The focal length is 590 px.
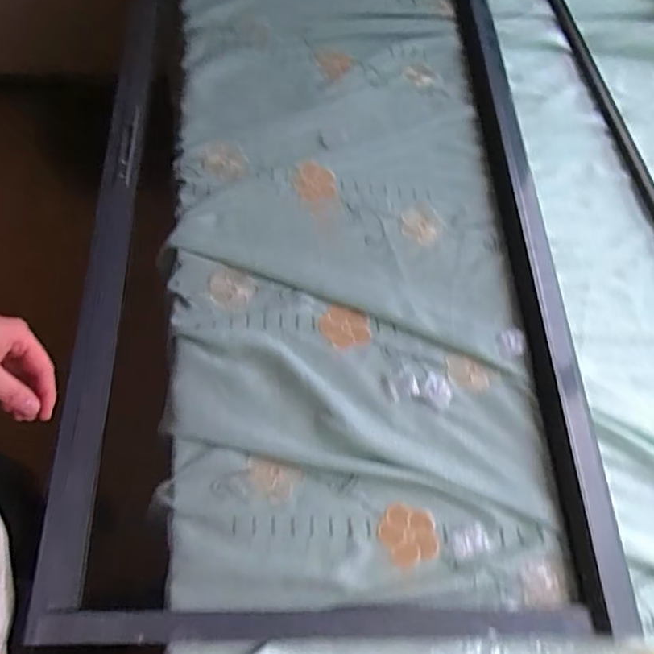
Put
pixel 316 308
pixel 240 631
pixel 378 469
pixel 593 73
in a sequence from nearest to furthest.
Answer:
pixel 240 631 → pixel 378 469 → pixel 316 308 → pixel 593 73

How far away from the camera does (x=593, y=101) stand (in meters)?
0.910

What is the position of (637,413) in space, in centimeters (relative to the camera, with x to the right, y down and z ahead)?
(36.1, 9.9, 72.5)

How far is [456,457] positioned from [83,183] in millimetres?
1285

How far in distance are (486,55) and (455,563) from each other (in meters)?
0.735

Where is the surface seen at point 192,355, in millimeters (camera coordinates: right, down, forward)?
(-157, 33, 680)

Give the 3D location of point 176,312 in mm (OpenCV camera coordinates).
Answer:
(-184, -19, 707)

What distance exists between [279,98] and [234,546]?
0.611 m

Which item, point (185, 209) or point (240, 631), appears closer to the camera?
point (240, 631)

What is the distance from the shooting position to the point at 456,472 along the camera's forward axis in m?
0.664

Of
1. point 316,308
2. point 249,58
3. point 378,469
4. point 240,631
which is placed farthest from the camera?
point 249,58

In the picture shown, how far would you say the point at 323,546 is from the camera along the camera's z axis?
62.7cm

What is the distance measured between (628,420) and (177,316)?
21.45 inches

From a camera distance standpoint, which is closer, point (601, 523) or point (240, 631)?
point (240, 631)

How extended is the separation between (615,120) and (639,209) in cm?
15.8

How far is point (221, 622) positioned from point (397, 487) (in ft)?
0.725

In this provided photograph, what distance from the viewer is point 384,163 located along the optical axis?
845 millimetres

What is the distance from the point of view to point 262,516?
620 millimetres

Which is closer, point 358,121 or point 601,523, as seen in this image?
point 601,523

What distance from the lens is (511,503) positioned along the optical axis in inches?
25.99

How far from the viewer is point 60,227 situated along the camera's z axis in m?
1.583

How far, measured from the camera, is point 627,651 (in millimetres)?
612

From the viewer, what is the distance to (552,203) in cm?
83.5
